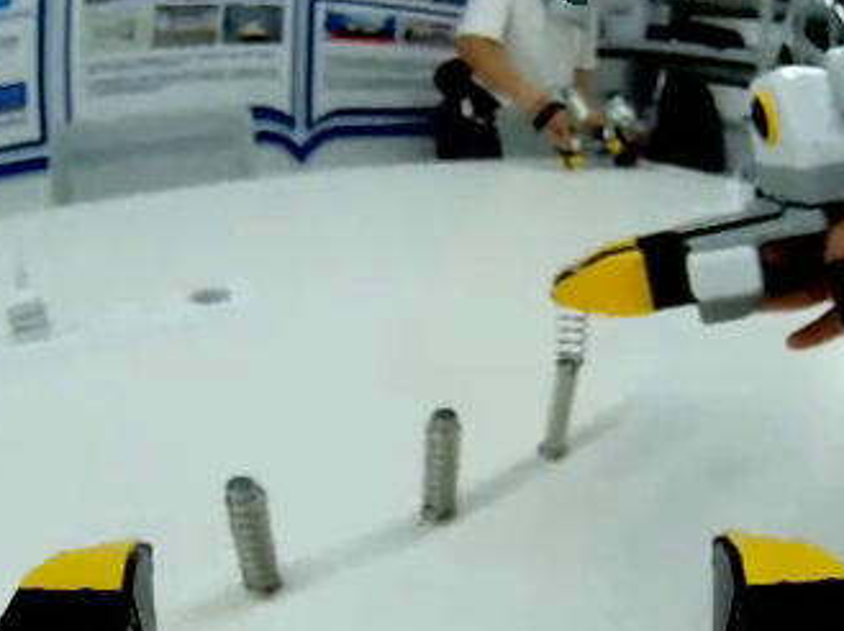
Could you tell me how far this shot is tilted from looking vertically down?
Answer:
approximately 66°
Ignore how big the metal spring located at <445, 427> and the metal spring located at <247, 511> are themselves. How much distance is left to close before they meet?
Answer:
approximately 7.3cm
